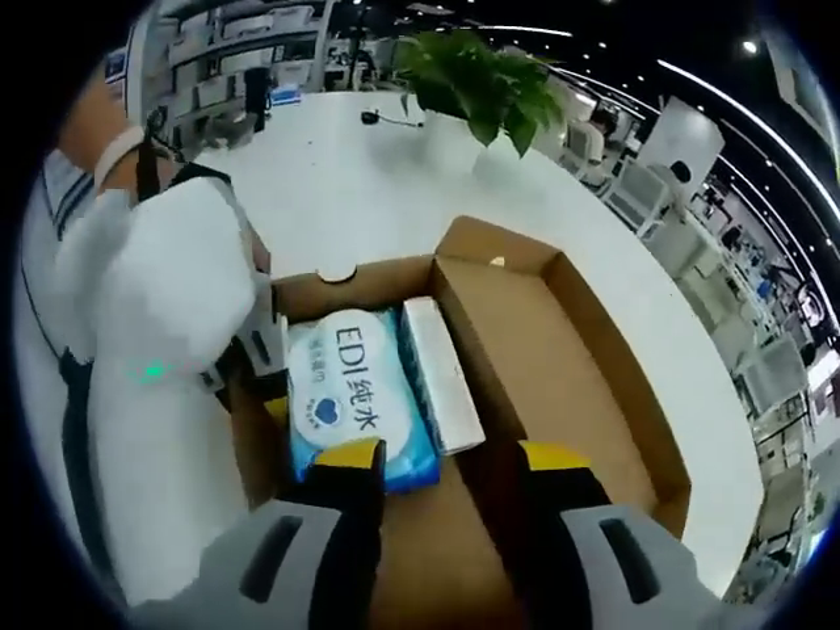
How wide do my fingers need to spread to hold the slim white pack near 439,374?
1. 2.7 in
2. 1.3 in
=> 2
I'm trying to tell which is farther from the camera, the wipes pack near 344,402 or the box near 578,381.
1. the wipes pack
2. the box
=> 2
